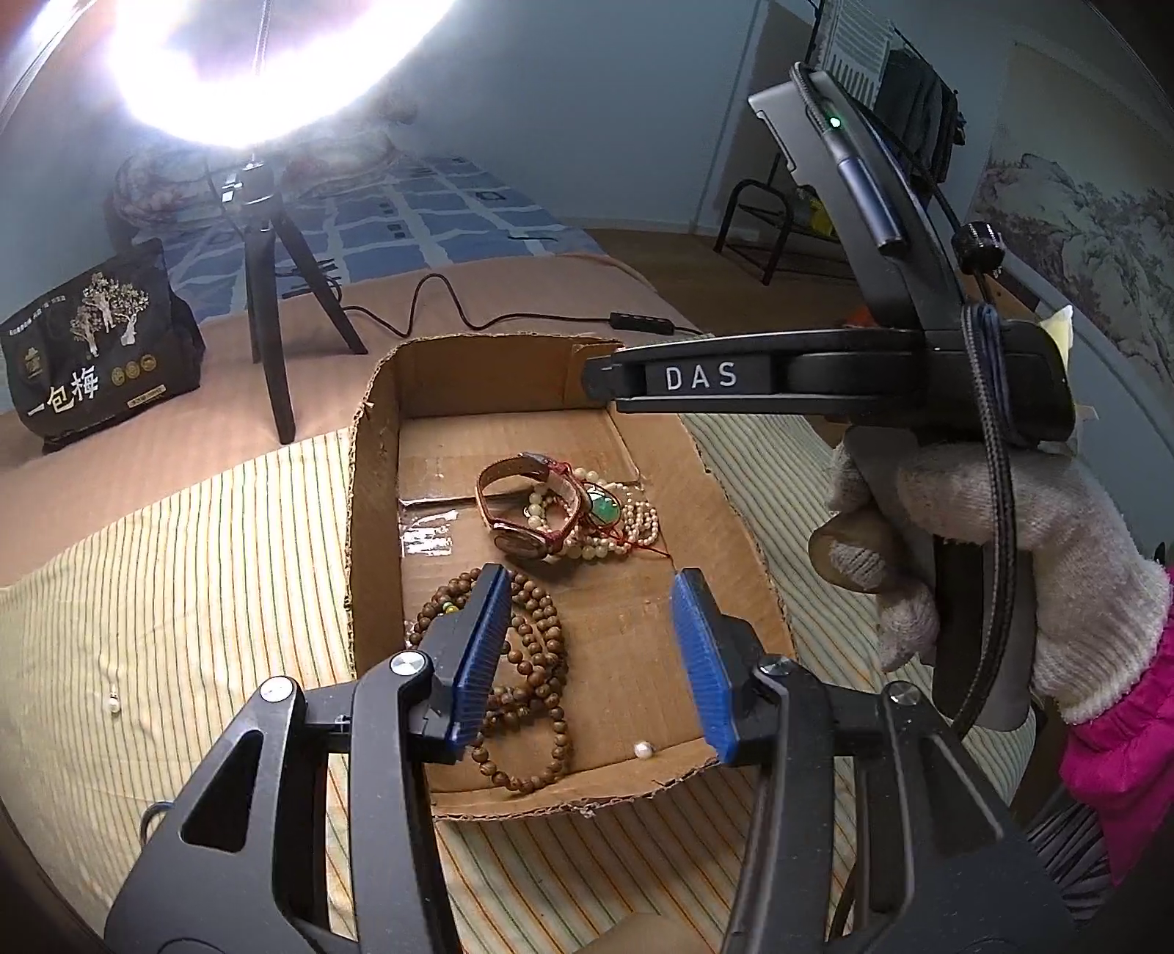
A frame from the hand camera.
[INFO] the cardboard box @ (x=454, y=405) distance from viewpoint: 30.6cm
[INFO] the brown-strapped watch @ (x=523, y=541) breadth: 5.8cm
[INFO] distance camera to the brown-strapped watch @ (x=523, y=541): 22.9cm
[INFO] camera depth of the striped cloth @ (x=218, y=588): 18.9cm
